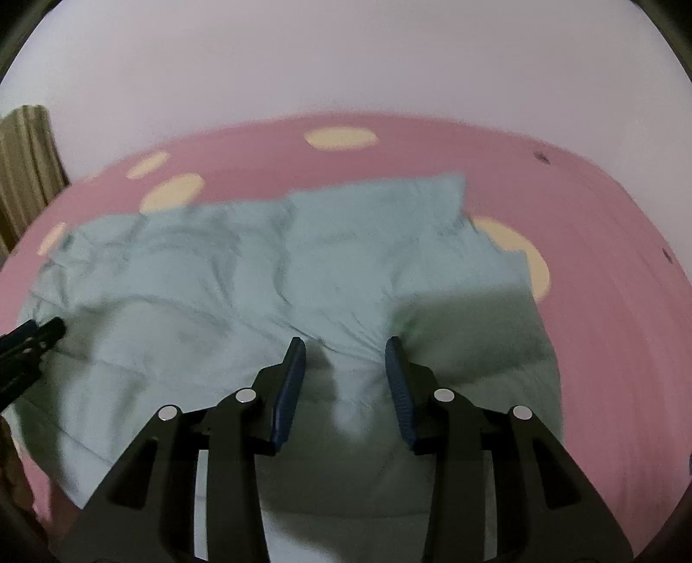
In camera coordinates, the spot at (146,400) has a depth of 10.8 centimetres.
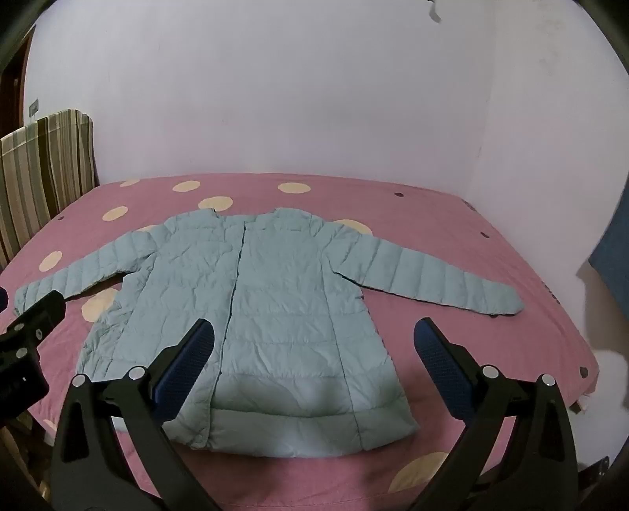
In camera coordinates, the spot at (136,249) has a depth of 41.9 centimetres.
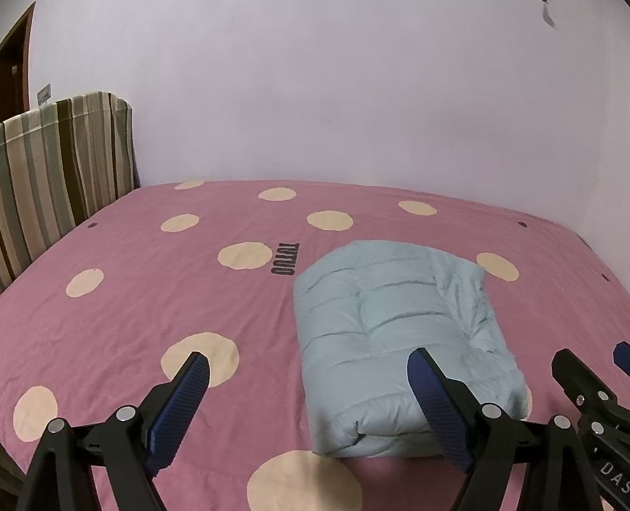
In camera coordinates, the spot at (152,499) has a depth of 3.6 centimetres.
